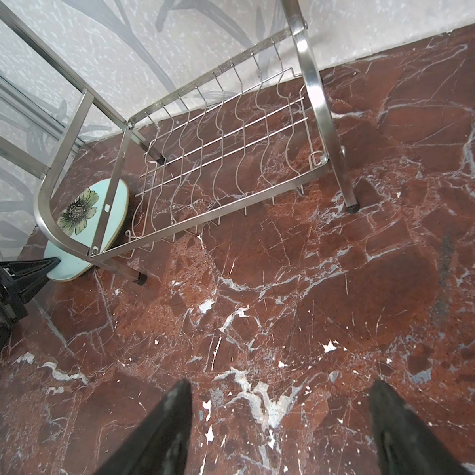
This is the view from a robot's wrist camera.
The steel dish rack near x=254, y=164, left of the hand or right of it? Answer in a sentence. In this image, the steel dish rack near x=254, y=164 sits on the gripper's left.
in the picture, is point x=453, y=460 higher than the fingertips No.
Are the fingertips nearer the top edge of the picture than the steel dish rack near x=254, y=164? No.
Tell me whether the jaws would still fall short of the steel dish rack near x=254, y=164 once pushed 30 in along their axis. no
